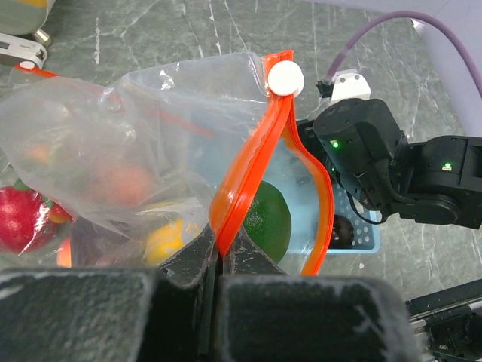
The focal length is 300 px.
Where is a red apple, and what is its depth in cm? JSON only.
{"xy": [27, 229], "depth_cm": 31.7}
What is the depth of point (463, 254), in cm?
57.8
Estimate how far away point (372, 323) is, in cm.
3.0
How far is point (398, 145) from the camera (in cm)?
29.2
